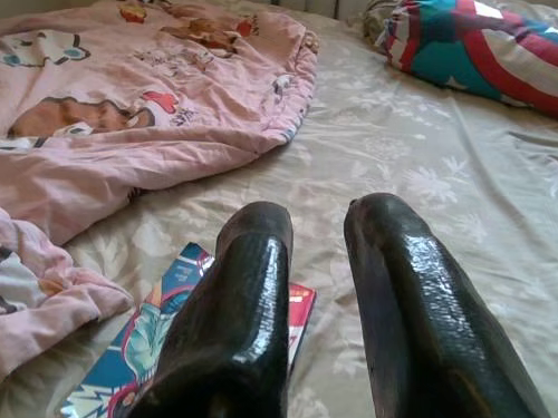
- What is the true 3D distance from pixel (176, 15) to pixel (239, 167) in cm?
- 68.4 centimeters
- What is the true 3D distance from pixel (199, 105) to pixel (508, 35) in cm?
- 69.3 centimeters
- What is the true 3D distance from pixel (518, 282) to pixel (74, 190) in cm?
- 51.3 centimeters
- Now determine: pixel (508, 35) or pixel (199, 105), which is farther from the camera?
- pixel (508, 35)
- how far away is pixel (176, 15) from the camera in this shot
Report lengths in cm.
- 113.4 centimeters
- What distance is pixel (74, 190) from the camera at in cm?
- 47.5 centimeters
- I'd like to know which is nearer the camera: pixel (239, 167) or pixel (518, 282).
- pixel (518, 282)
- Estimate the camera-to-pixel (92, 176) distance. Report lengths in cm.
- 48.9 centimeters
